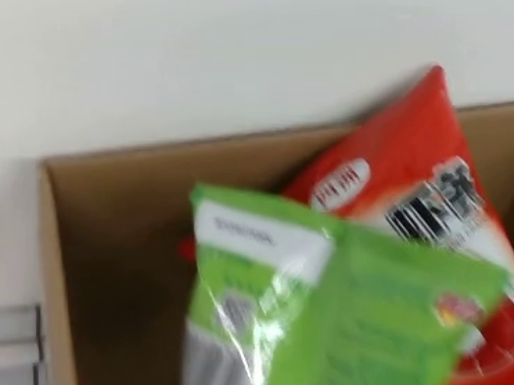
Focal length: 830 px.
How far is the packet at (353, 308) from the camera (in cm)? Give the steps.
Actual size ≈ 12.1 cm
Edges: (191, 300), (485, 315)
Size in pixels = sqrt((485 - 191)^2 + (315 - 300)^2) = 294 px
Distance from the camera = focal length * actual size / size in pixels = 830 * 12.1 / 294 = 34.2 cm
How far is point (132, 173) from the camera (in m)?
0.432
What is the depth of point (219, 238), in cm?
35.9
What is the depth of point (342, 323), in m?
0.349
